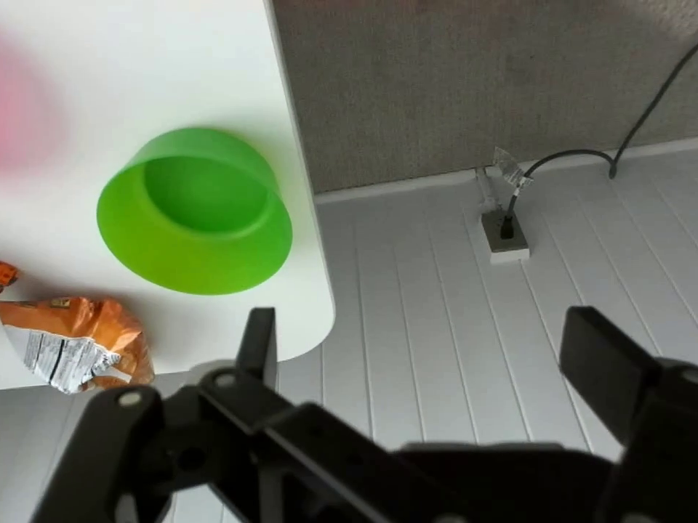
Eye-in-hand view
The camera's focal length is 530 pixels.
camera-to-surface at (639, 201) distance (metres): 1.19
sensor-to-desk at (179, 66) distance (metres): 0.30
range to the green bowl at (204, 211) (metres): 0.37
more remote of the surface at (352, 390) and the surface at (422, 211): surface at (422, 211)
